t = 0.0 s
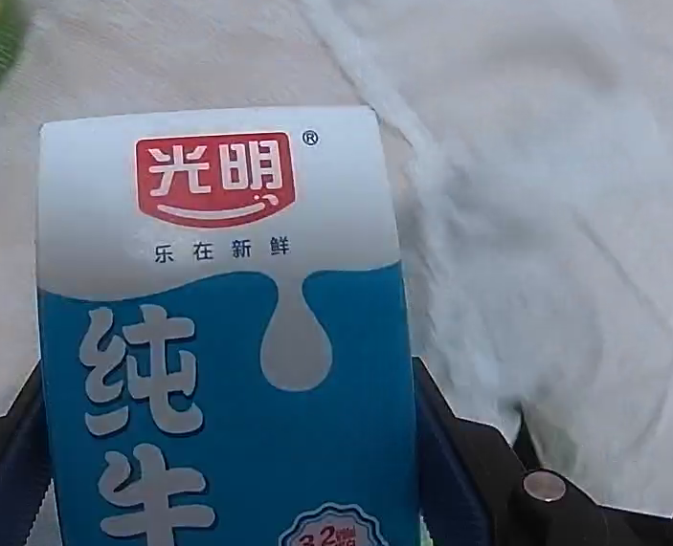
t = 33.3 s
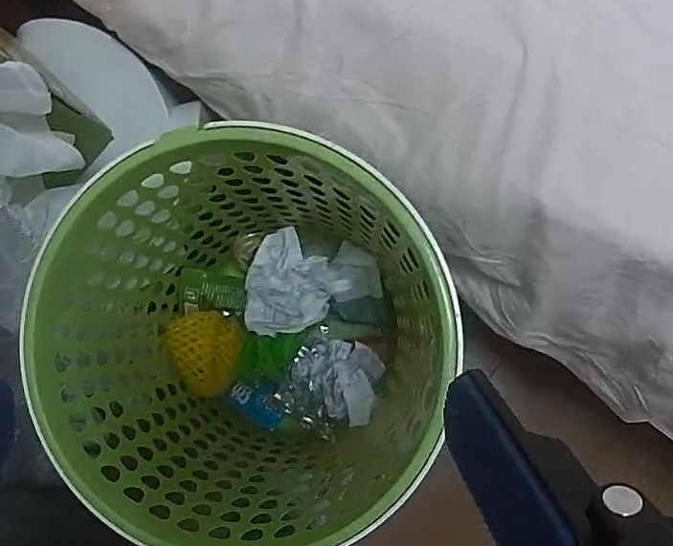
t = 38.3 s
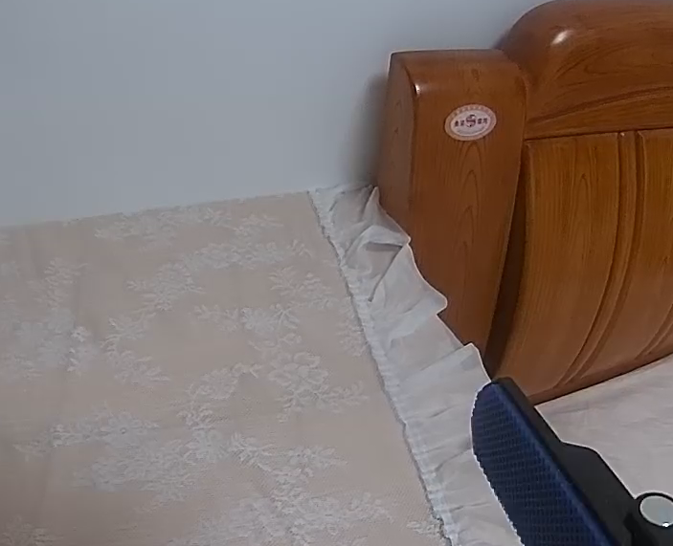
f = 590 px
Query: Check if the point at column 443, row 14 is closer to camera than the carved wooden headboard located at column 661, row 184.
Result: yep
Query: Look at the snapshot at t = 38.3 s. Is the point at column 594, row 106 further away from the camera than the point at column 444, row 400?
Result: yep
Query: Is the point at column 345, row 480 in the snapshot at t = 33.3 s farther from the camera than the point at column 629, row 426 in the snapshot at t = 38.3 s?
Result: nope
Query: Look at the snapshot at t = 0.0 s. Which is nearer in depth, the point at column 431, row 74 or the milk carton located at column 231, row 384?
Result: the milk carton located at column 231, row 384
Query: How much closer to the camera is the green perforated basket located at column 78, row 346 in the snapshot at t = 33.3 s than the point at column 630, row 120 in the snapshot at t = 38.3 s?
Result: 264 mm
